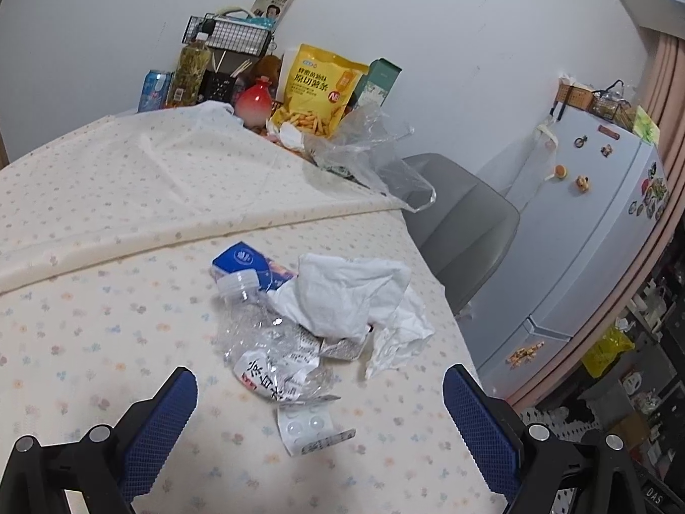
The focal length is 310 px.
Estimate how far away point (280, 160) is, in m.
0.57
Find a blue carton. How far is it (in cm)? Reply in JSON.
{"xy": [238, 258], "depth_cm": 28.0}
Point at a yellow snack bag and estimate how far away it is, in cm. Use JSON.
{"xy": [322, 80], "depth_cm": 72.3}
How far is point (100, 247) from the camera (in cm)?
22.1
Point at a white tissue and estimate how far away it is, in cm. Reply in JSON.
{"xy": [336, 297], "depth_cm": 21.9}
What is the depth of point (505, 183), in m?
1.15
